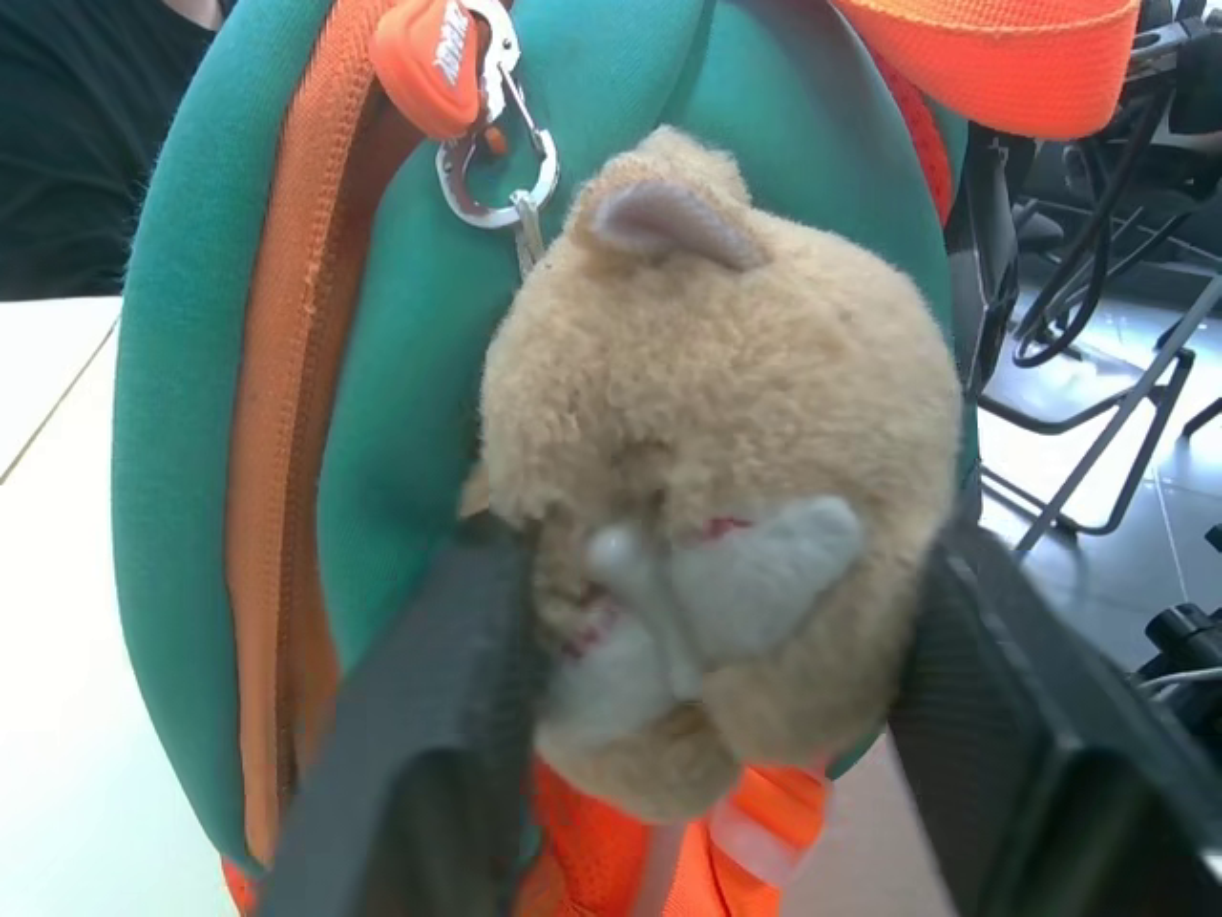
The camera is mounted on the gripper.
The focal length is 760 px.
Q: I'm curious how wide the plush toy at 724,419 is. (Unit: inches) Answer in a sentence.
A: The estimated width of the plush toy at 724,419 is 2.0 inches.
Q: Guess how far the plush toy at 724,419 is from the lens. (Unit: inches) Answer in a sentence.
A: The z-distance from the camera to the plush toy at 724,419 is 3.0 inches.
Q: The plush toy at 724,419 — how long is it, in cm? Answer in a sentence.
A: Judging from the image, the plush toy at 724,419 is about 7.2 centimeters long.
